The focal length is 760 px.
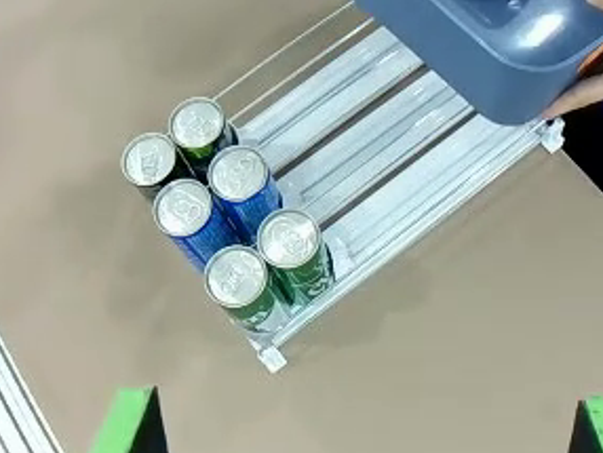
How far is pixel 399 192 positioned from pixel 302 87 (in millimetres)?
162

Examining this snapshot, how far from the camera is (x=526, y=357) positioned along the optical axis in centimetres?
69.1

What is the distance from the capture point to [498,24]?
56.6cm

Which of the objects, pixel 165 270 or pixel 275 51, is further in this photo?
pixel 275 51

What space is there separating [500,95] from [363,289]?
284mm

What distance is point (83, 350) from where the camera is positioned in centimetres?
75.7

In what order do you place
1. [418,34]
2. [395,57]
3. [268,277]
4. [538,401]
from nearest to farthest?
[418,34], [268,277], [538,401], [395,57]

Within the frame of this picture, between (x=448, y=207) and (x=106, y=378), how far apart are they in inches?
15.15

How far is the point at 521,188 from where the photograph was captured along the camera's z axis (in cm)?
74.7

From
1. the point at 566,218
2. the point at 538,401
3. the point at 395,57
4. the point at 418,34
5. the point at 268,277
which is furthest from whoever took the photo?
the point at 395,57

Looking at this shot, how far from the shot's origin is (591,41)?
0.533 meters

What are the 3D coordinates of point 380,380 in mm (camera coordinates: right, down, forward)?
(73, 146, 704)

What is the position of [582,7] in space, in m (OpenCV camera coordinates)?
(0.220, -0.172, 0.551)

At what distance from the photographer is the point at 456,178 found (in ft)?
2.480

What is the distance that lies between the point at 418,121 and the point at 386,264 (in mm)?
159

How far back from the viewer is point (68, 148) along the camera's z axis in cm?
84.0

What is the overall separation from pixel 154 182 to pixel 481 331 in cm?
33.5

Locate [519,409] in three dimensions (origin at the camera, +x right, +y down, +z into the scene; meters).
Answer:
(0.202, 0.173, 0.675)

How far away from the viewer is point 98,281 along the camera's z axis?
0.780m

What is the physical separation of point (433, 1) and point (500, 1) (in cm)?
10.7

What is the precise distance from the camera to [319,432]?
27.42 inches

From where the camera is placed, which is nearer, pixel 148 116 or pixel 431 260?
pixel 431 260
